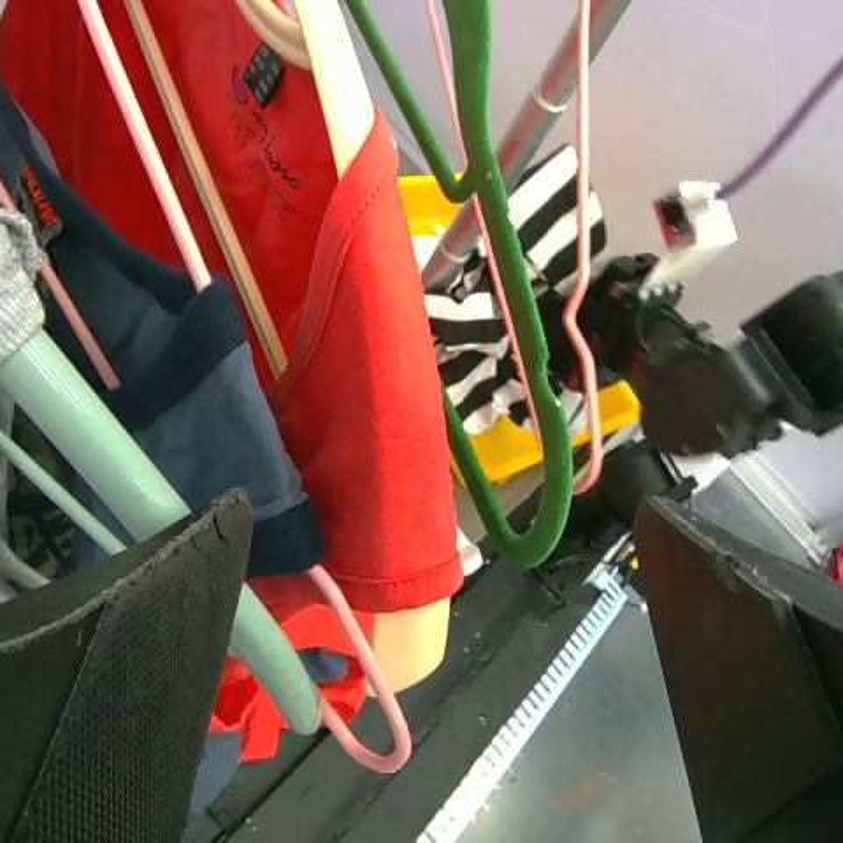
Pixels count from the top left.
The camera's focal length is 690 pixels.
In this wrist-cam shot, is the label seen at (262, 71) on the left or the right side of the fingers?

Left.

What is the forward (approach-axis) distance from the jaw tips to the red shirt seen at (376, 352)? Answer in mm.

40 mm.

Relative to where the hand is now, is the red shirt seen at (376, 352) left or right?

Left.

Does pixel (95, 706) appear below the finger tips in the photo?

Yes.

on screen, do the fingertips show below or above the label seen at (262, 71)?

Below.

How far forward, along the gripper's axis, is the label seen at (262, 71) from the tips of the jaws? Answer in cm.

13.3 cm.

